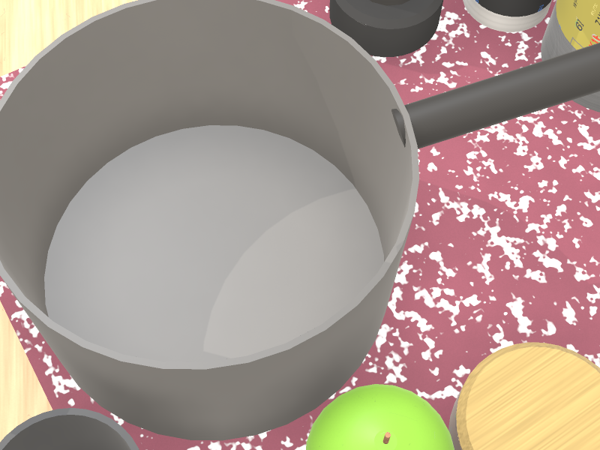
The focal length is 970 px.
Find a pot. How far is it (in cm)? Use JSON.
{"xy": [223, 203], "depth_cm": 55.5}
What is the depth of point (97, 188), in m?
0.559
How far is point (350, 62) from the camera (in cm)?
48.0
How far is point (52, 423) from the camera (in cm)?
42.7
